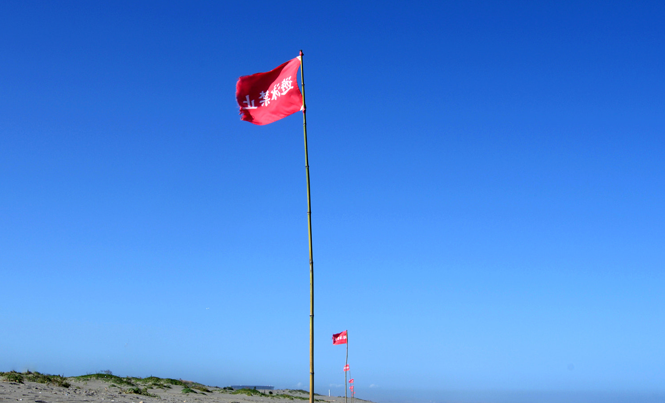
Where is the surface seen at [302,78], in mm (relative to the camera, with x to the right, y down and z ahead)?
(-635, -2543, 11342)

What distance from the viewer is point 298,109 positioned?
11361 mm

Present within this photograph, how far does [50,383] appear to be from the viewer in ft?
47.4

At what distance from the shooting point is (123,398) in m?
12.8

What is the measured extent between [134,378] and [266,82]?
1435cm

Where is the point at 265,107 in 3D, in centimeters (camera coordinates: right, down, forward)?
(-149, -205, 1190)

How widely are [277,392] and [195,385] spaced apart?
18.2 ft

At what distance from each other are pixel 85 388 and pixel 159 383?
5.43 m

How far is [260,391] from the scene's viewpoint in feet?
84.1

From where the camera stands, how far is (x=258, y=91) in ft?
39.6

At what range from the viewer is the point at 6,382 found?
13208 millimetres

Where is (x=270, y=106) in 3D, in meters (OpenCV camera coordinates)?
(-1.36, -2.06, 11.81)

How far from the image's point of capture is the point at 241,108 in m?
12.0

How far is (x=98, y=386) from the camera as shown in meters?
16.0

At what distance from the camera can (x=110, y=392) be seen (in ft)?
47.5
